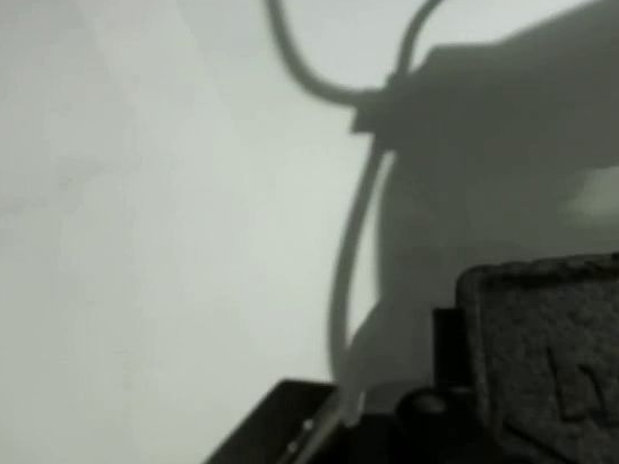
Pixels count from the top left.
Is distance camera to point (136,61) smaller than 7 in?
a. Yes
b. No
b. No
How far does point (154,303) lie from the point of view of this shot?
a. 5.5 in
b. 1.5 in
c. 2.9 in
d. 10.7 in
d. 10.7 in
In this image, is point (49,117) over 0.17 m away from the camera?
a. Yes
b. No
a. Yes
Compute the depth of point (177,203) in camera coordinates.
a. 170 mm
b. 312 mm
b. 312 mm
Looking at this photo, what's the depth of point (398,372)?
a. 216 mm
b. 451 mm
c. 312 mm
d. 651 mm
a. 216 mm
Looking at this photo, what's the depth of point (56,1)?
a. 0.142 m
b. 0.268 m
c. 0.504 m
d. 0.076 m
c. 0.504 m
